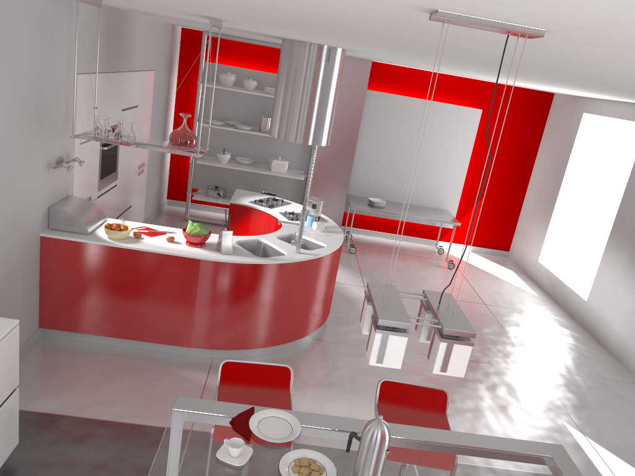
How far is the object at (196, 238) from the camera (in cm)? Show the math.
Endpoints: (182, 233), (210, 235)
Physical size ≈ 22.2 cm
Size in the image = √((210 − 182)² + (235 − 233)²) = 28 px
Focal length ≈ 550 px
Depth = focal length × physical size / size in the image = 550 × 22.2 / 28 = 436.1 cm
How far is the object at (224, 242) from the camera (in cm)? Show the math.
Endpoints: (224, 230), (224, 254)
Physical size ≈ 19.0 cm
Size in the image = 254 − 230 = 24 px
Depth = focal length × physical size / size in the image = 550 × 19.0 / 24 = 435.4 cm
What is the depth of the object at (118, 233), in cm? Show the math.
Endpoints: (104, 230), (130, 232)
Physical size ≈ 20.2 cm
Size in the image = √((130 − 104)² + (232 − 230)²) = 26 px
Depth = focal length × physical size / size in the image = 550 × 20.2 / 26 = 427.3 cm
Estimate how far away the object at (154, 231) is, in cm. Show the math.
Endpoints: (132, 230), (177, 233)
Physical size ≈ 37.5 cm
Size in the image = √((177 − 132)² + (233 − 230)²) = 45 px
Depth = focal length × physical size / size in the image = 550 × 37.5 / 45 = 458.3 cm
